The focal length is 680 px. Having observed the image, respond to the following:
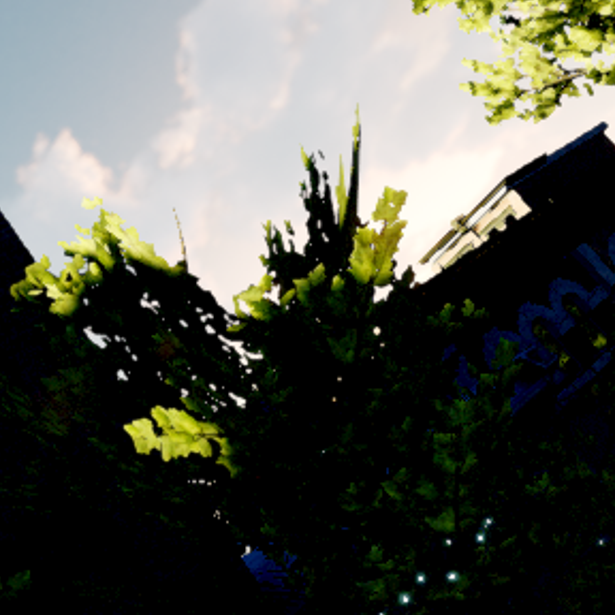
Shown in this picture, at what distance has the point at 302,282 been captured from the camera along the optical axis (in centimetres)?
276

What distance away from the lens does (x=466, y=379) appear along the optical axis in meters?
10.8

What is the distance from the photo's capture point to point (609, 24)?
1176 centimetres

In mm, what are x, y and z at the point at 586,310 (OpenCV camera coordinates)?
(4818, 81, 12809)

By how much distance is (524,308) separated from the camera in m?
12.1

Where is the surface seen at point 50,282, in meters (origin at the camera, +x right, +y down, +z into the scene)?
(-1.42, -0.13, 3.59)

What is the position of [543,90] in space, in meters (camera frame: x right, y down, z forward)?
(4.58, -4.31, 14.40)

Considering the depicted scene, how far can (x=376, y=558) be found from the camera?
3.33 meters

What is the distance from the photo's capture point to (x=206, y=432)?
104 inches

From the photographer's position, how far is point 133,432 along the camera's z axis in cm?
229

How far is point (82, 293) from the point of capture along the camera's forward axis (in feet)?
12.2

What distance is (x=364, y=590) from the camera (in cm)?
342
